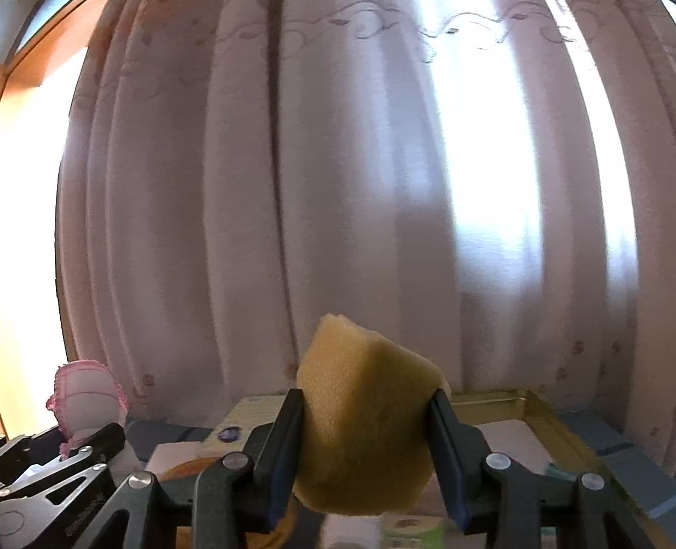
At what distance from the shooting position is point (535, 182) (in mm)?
307

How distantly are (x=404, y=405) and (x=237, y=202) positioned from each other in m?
0.299

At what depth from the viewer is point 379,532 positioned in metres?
0.143

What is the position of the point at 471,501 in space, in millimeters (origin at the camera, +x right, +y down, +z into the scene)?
(30, 52, 58)

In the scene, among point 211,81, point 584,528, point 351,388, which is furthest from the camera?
point 211,81

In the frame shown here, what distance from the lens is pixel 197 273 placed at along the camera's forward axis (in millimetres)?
359

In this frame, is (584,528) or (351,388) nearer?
(584,528)

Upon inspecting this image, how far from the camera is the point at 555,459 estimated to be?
0.213 metres

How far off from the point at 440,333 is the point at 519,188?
185mm

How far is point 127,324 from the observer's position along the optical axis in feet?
1.156

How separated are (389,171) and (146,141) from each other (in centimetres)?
29.6

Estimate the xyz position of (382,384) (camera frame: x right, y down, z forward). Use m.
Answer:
(0.013, 0.034, 0.097)

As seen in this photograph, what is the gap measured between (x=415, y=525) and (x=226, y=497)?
0.525 feet

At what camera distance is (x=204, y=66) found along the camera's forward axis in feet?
1.117

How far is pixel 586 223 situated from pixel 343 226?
0.276 m

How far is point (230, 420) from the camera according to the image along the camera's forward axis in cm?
28.6

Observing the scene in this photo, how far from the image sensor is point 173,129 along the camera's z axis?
0.342m

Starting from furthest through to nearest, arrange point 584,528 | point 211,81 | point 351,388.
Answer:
point 211,81, point 351,388, point 584,528

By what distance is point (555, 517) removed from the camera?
50 mm

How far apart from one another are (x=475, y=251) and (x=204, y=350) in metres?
0.331

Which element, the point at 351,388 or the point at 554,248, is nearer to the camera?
the point at 351,388

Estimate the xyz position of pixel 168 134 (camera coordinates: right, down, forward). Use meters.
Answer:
(-0.210, -0.177, 0.341)

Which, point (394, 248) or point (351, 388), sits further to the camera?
point (394, 248)
